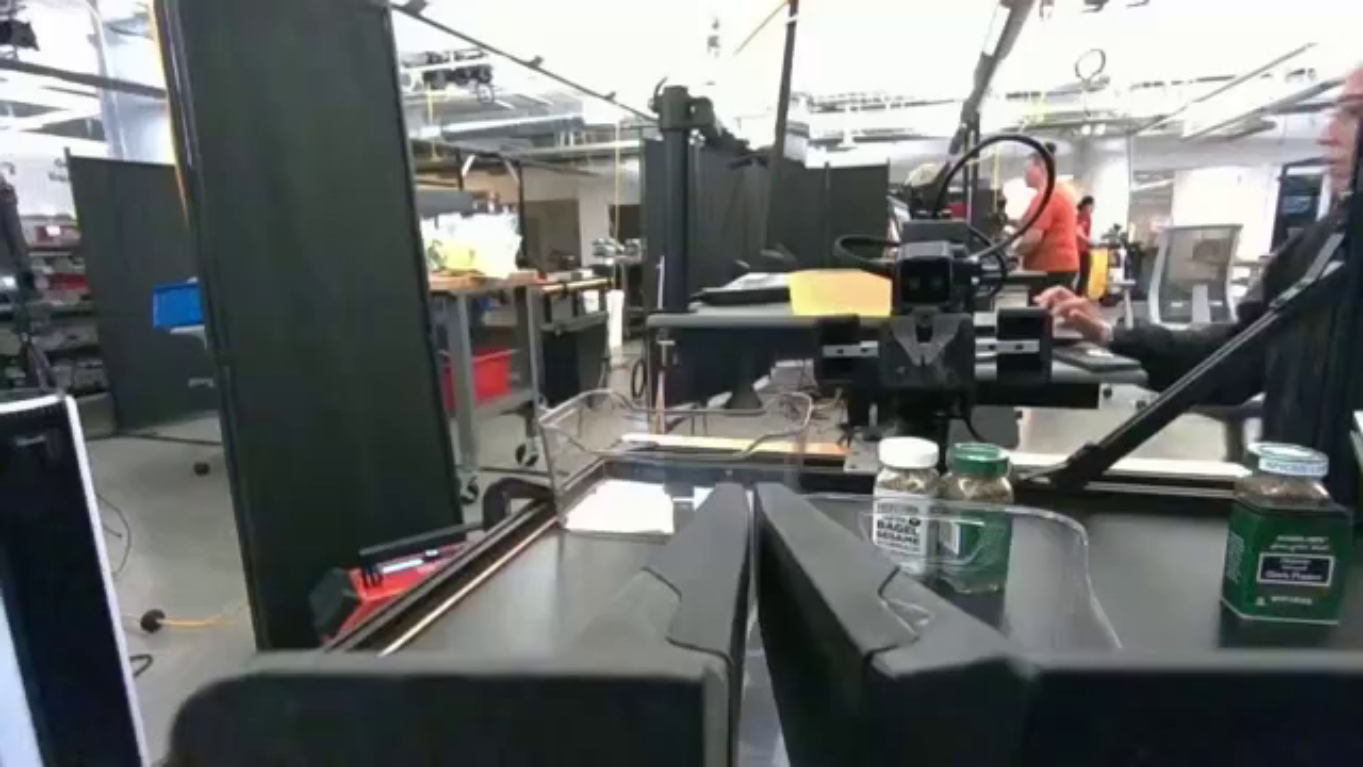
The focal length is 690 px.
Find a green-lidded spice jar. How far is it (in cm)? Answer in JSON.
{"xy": [972, 535], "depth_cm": 50.7}
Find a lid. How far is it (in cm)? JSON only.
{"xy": [906, 450], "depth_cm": 53.0}
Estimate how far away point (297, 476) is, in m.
1.61
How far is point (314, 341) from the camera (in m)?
1.58
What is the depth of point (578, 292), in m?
3.87
